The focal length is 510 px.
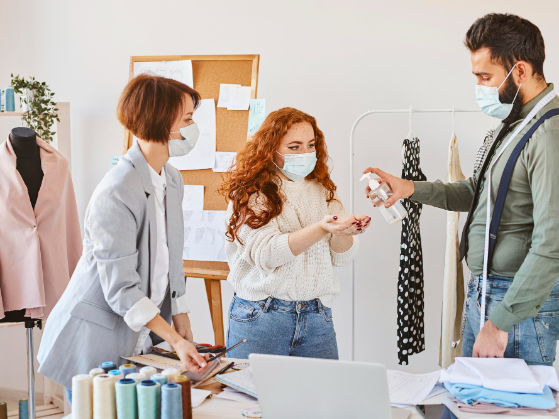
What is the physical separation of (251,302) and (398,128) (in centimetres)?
159

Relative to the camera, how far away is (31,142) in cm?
240

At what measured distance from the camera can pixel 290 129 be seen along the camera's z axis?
195cm

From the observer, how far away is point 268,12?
3106 mm

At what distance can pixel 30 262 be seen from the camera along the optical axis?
7.79 feet

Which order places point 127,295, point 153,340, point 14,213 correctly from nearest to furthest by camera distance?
point 127,295
point 153,340
point 14,213

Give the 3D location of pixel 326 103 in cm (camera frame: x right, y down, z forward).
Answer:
(28, -63, 306)

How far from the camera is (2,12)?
142 inches

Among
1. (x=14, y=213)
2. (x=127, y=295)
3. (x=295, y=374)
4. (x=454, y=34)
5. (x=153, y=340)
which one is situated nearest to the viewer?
(x=295, y=374)

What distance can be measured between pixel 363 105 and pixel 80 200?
6.68 ft

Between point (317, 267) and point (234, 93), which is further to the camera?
point (234, 93)

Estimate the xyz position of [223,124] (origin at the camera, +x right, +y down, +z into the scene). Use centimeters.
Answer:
(-30, -45, 272)

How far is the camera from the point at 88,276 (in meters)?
1.45

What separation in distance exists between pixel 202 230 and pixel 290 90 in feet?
3.37

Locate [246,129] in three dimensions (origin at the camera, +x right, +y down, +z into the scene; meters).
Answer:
(-0.17, -0.42, 2.68)

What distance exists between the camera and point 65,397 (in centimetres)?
300

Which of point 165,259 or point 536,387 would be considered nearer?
point 536,387

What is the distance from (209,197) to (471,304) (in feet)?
5.11

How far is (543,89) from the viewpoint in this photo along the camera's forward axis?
1533 mm

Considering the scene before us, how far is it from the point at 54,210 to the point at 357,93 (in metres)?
1.77

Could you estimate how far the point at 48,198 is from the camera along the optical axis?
2.43 meters

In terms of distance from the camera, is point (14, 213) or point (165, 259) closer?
point (165, 259)

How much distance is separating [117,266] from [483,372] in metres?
0.99
